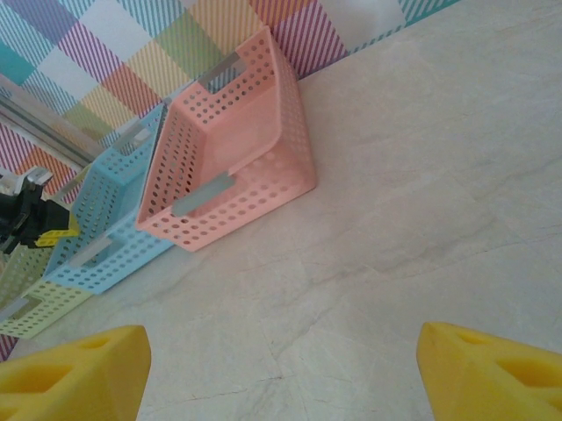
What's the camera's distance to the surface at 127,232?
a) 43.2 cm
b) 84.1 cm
a) 43.2 cm
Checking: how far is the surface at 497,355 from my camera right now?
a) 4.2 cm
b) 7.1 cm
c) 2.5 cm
b) 7.1 cm
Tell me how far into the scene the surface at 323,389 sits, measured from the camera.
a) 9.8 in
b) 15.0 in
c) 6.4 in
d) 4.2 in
a) 9.8 in
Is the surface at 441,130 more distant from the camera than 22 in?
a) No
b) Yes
a) No
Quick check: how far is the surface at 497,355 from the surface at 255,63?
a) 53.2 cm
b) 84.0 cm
a) 53.2 cm
